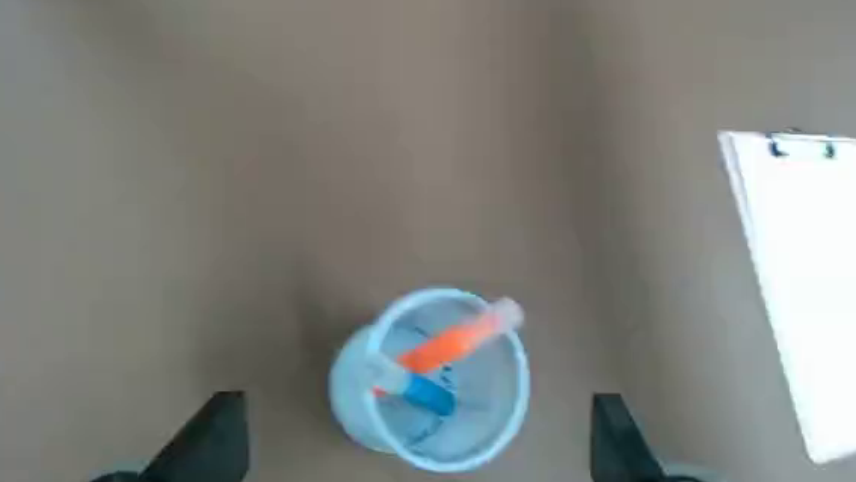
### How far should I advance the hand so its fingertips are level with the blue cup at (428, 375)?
15.8 cm

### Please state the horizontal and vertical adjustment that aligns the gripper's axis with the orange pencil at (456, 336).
0.7 cm right; 2.7 cm down

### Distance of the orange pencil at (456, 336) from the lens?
28.9 cm

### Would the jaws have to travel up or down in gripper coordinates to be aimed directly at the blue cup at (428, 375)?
down

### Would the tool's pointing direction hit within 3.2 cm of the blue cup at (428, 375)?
no

